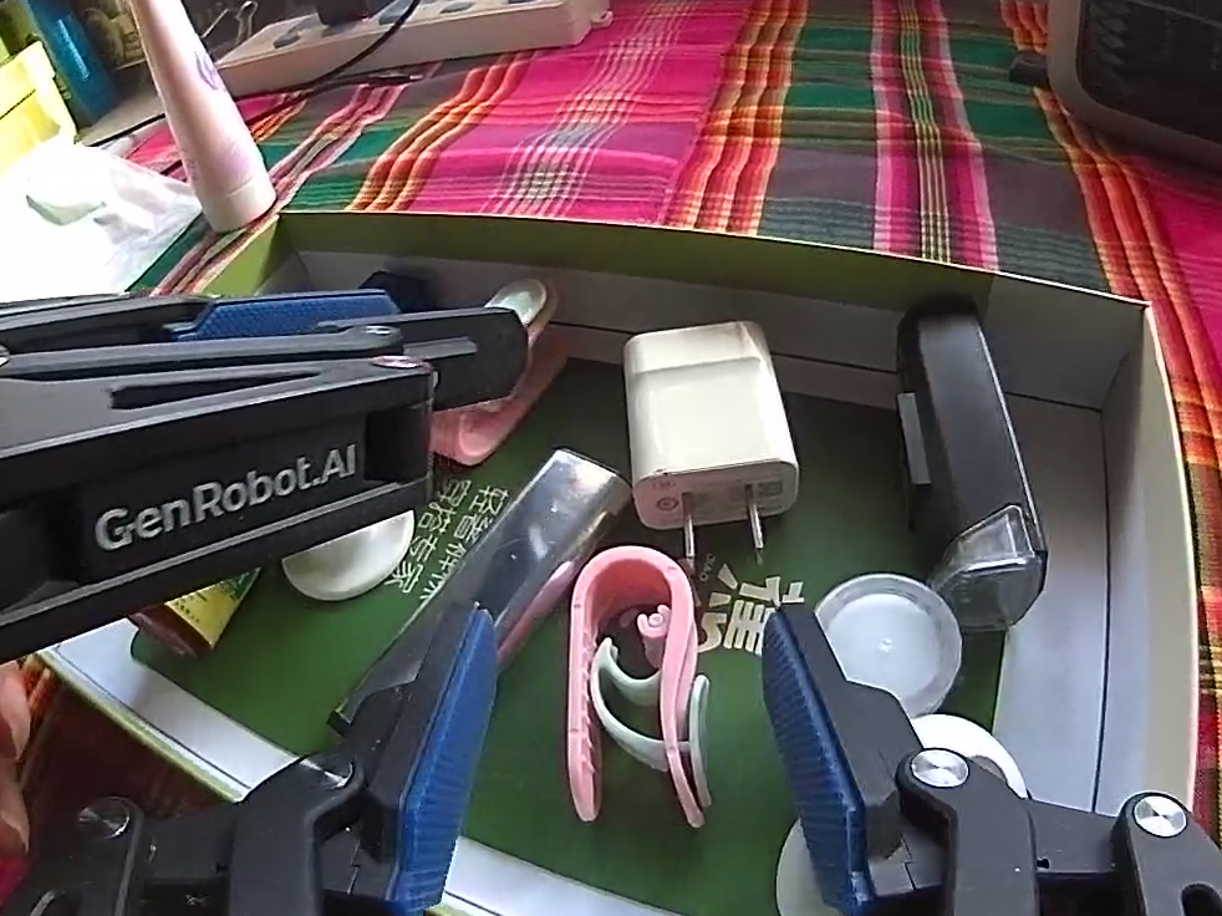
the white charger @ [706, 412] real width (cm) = 3.2
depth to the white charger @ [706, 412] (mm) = 154
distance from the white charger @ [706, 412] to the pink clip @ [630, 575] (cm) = 3.7
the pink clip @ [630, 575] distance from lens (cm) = 13.8
